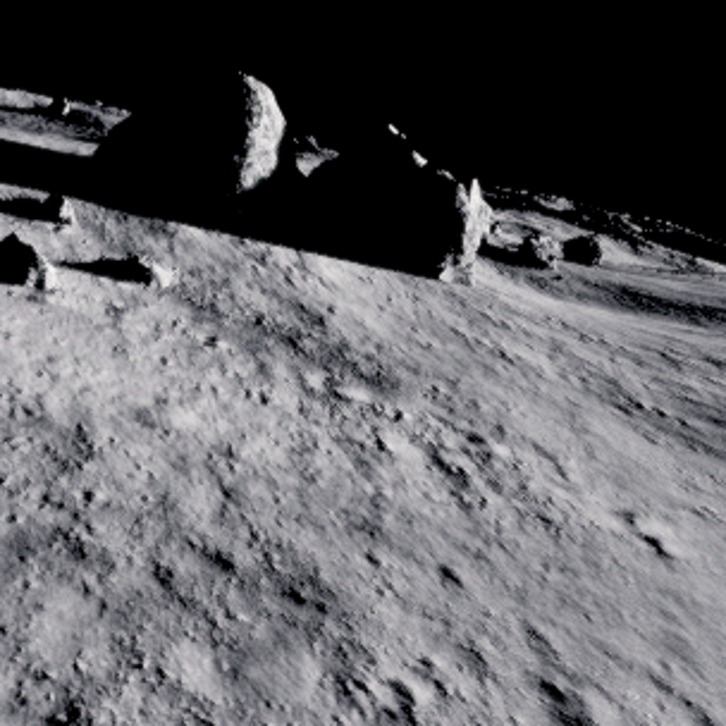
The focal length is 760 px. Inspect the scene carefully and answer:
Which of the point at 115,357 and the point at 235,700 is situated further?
the point at 115,357

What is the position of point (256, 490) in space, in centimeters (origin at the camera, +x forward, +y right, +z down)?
(1501, -200, 253)

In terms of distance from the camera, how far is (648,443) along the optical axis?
79.8 feet

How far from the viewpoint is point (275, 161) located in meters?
37.4

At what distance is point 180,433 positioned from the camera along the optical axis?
16498 mm

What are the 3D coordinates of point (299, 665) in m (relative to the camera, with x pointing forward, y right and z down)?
(10.27, -0.82, 4.12)

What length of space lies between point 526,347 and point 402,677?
2441cm

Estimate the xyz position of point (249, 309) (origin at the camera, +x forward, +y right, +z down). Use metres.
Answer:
(27.19, -3.82, -1.79)

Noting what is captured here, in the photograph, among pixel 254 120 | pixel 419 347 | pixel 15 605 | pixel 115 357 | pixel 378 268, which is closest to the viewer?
pixel 15 605

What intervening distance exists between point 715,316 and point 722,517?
62995 millimetres

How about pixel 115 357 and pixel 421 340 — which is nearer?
pixel 115 357

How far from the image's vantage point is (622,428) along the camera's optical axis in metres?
25.2

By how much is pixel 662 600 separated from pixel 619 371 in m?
20.3

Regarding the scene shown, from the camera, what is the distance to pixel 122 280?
25280mm

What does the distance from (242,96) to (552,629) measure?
2912 centimetres

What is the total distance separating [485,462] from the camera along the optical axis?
19.7 m

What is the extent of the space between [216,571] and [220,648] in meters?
1.86

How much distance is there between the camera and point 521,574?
14299 mm

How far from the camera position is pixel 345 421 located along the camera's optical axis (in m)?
20.0

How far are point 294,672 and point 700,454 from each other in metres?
18.6

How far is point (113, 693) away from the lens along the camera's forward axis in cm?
903

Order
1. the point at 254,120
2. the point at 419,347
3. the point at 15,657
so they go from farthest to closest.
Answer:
the point at 254,120, the point at 419,347, the point at 15,657

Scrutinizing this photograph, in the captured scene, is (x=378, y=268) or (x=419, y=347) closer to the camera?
(x=419, y=347)
